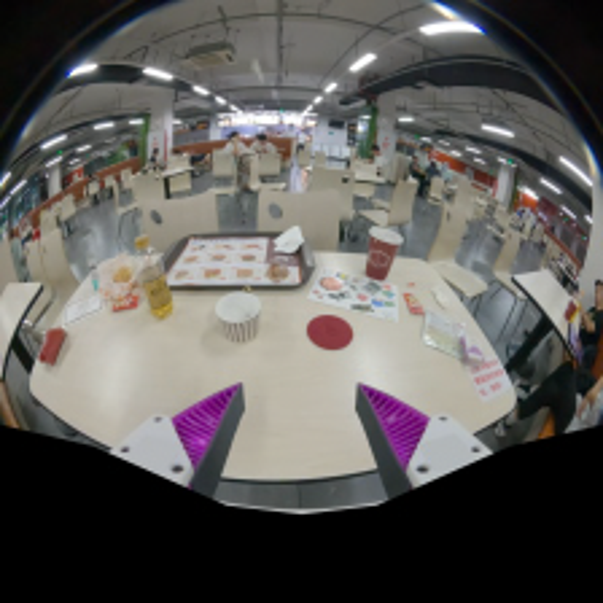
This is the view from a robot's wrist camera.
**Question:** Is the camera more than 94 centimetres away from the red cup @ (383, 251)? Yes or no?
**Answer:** no

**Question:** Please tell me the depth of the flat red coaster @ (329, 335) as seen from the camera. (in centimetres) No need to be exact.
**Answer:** I'd estimate 46 centimetres.

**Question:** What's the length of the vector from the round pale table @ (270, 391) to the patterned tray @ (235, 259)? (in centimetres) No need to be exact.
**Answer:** Roughly 41 centimetres in a straight line.

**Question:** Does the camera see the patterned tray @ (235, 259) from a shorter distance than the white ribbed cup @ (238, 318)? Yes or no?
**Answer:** no

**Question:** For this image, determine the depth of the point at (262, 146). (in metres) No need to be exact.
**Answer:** 3.85 metres from the camera.

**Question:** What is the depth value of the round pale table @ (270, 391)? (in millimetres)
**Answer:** Somewhere near 355 millimetres.

